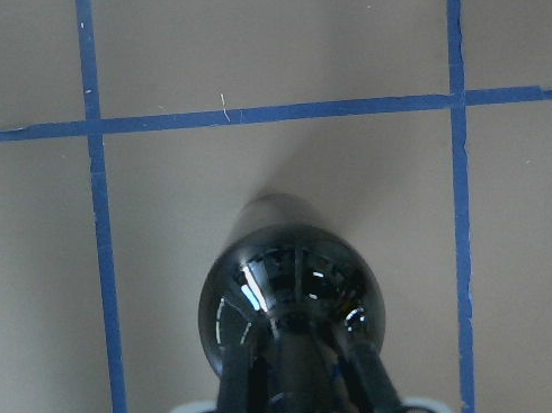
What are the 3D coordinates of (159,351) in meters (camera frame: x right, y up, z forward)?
(-0.081, -0.101, 0.365)

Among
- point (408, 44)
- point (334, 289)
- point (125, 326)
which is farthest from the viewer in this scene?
point (125, 326)

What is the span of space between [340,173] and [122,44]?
16.9 cm

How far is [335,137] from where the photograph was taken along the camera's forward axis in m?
0.346

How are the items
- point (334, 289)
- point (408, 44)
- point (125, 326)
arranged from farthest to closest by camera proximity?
point (125, 326)
point (408, 44)
point (334, 289)

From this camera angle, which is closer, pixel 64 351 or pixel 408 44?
pixel 408 44

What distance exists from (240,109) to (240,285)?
17.5 centimetres

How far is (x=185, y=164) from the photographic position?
0.348 m

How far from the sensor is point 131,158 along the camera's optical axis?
348 mm

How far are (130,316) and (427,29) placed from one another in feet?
0.913

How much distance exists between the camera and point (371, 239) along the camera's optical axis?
13.97 inches

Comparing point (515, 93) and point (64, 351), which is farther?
point (64, 351)

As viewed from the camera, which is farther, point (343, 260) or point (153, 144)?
point (153, 144)

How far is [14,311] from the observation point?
1.187ft

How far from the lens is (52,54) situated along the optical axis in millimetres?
339

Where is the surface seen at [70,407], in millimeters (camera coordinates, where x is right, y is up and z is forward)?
(-145, -142, 371)

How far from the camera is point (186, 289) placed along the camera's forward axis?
0.360 meters

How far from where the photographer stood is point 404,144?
34.7 cm

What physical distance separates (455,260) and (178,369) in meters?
0.205

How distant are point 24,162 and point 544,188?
35.0 cm

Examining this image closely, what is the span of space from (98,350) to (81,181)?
0.389ft

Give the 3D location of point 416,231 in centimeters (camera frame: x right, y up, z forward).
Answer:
(9.4, -1.7, 35.4)

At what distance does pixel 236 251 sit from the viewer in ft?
0.682
